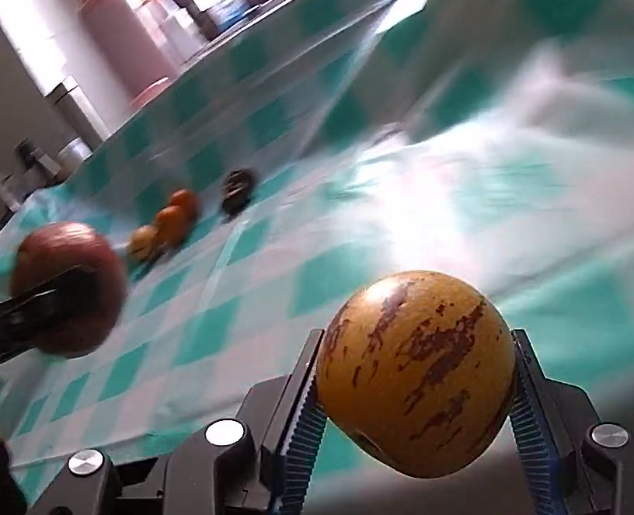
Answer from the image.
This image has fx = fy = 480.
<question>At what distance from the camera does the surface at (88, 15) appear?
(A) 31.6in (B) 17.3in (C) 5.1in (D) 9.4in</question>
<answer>(A)</answer>
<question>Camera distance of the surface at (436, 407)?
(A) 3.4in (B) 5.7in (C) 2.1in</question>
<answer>(A)</answer>
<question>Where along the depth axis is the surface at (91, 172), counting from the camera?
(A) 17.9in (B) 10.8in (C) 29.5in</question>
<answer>(C)</answer>
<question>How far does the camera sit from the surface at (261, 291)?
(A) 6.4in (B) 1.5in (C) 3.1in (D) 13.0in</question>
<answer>(D)</answer>
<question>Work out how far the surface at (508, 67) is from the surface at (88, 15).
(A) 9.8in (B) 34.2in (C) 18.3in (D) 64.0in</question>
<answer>(B)</answer>
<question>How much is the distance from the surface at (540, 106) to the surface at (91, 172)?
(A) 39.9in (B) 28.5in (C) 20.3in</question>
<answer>(B)</answer>
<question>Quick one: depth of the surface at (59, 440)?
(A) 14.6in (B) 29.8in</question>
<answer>(A)</answer>
